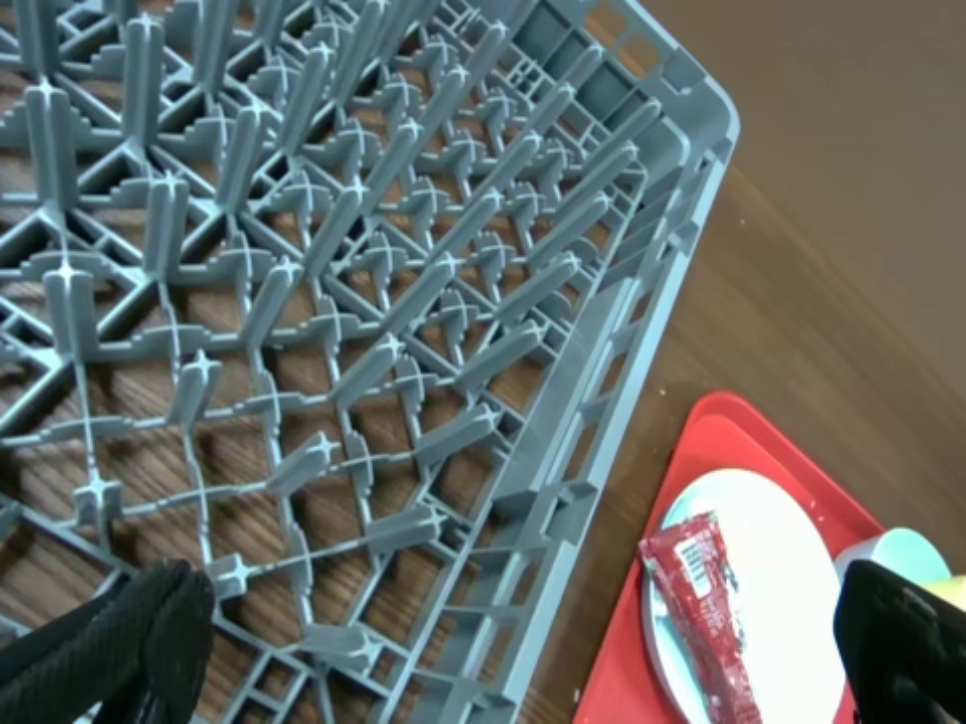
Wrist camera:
Operator: How close are the fingertips to the red plastic serving tray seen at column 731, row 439, distance-wise (centimeters)?
Robot: 43.2 cm
